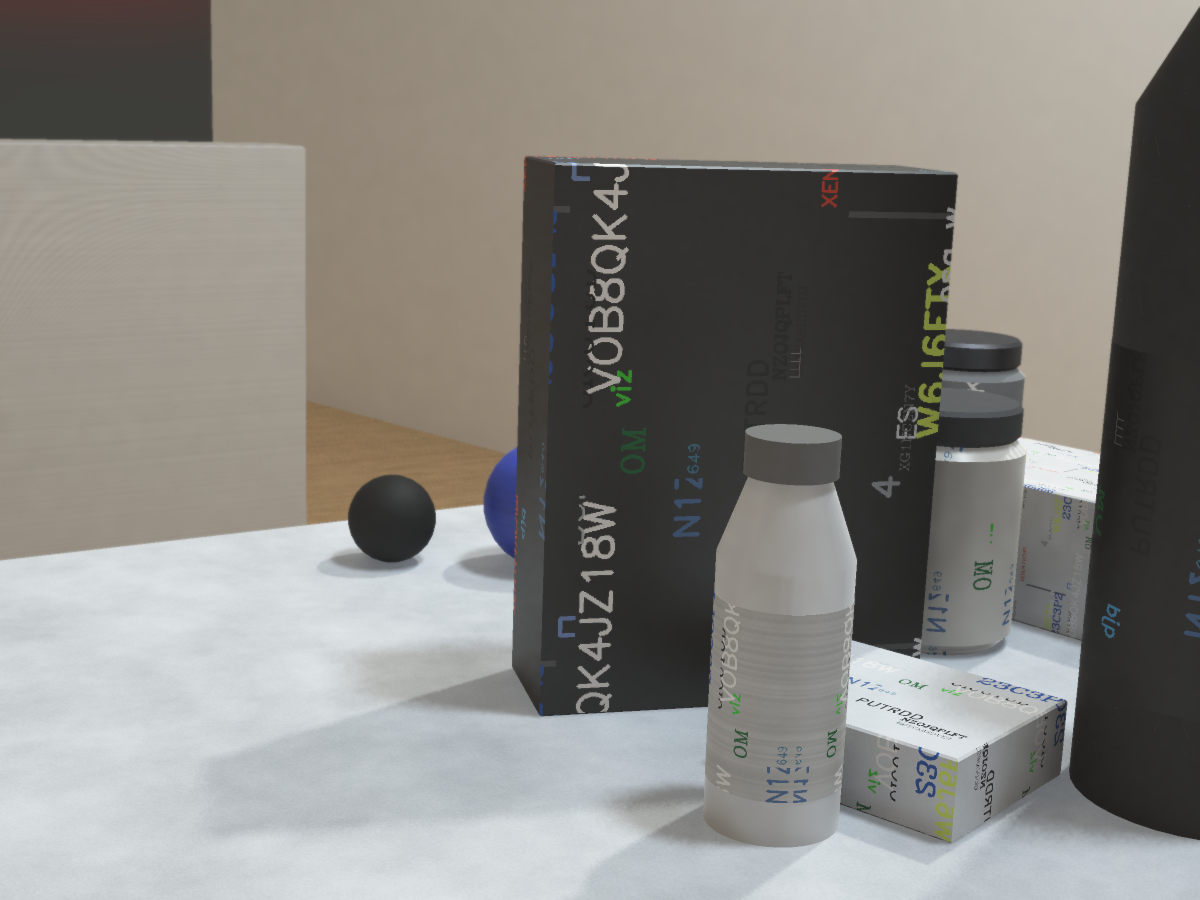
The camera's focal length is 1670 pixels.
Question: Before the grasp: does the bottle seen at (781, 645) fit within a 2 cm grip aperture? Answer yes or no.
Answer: no

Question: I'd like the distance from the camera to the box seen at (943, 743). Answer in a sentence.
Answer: From where the picture was taken, the box seen at (943, 743) is about 53.8 cm away.

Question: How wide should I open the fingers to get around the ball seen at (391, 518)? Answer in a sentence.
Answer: The physical width of the ball seen at (391, 518) comes out to 4.2 cm.

